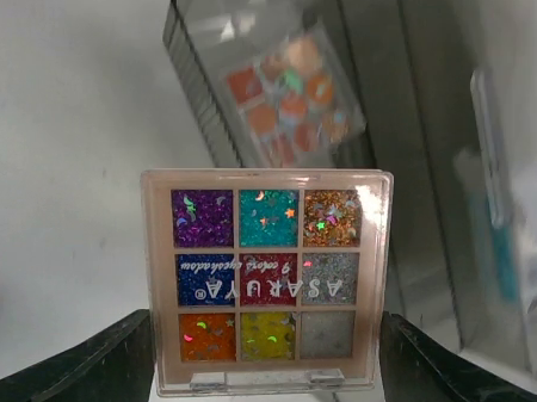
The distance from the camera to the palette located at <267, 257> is 5.5 inches.
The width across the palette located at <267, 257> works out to 2.8 inches.
